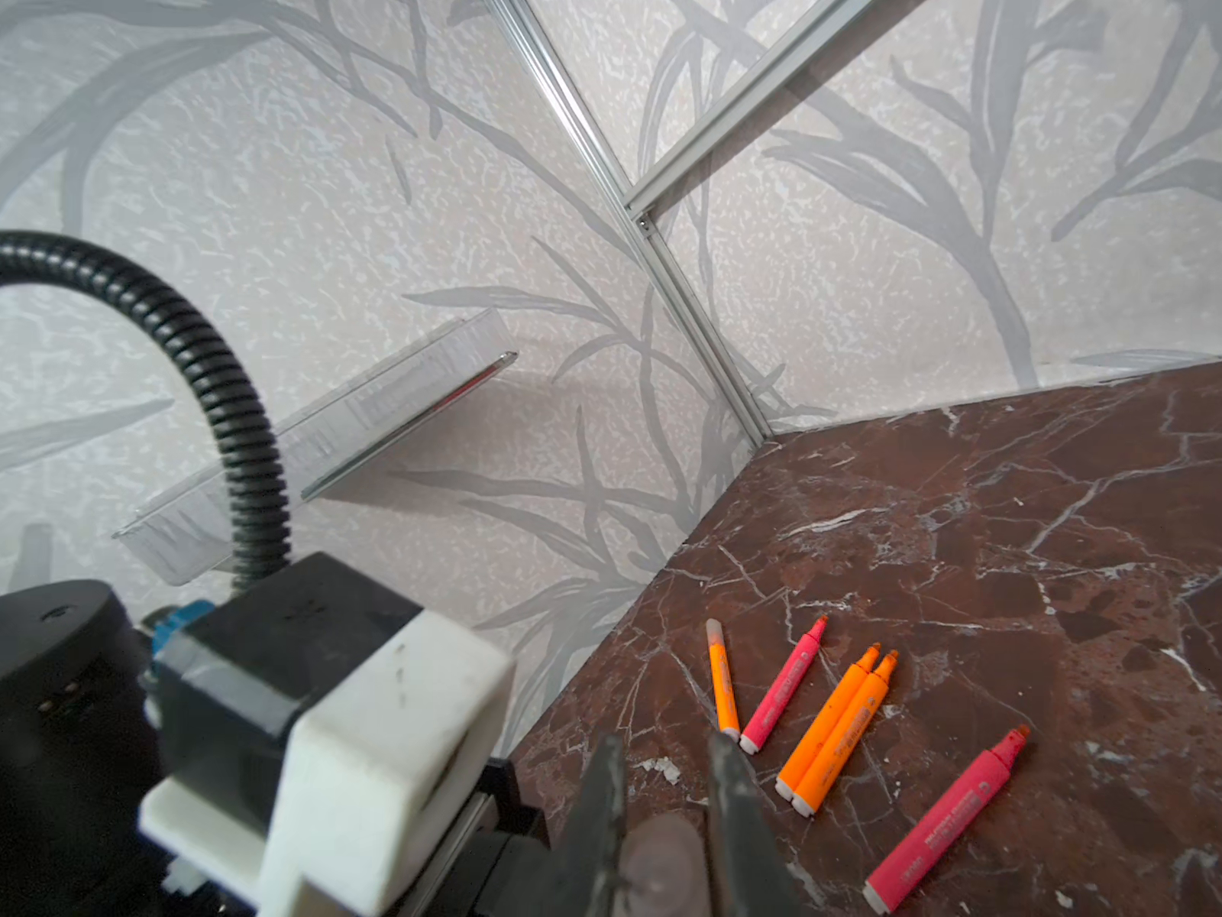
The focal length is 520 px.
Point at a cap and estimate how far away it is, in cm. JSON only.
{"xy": [663, 862], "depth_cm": 6.4}
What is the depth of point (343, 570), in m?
0.10
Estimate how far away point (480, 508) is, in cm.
63.6
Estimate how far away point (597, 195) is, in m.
0.75
